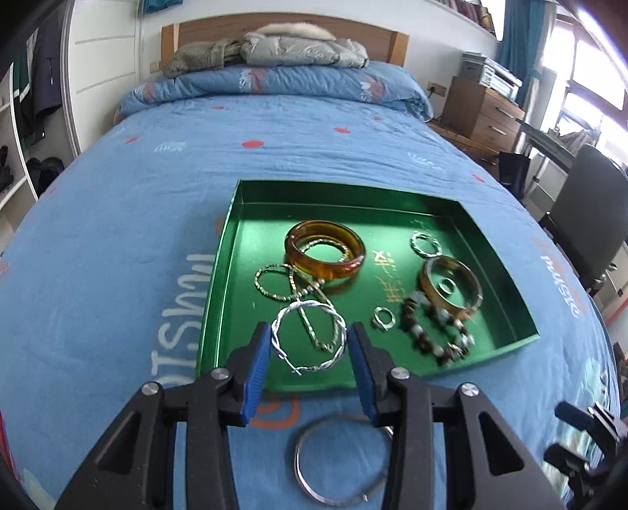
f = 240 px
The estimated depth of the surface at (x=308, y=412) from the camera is 5 inches.
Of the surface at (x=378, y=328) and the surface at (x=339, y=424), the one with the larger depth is the surface at (x=378, y=328).
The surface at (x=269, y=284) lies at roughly 8 inches from the camera.
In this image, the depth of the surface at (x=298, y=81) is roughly 32 inches.
